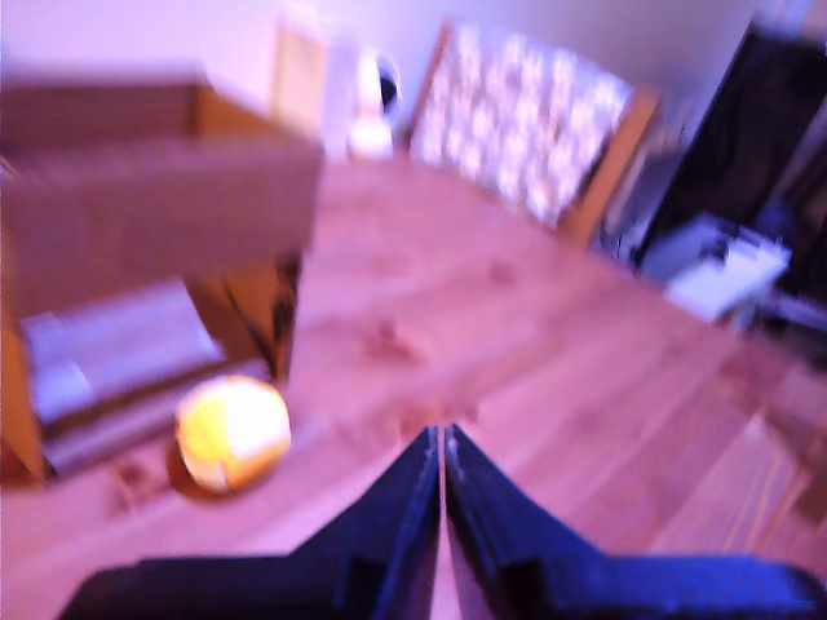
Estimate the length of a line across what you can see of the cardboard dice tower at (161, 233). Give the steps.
Physical size ≈ 20.4 cm
Edge pixels: (161, 80), (161, 430)
Size in pixels = 430 − 80 = 350 px
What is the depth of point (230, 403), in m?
0.316
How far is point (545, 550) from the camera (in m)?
0.077
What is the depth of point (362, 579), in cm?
5.5
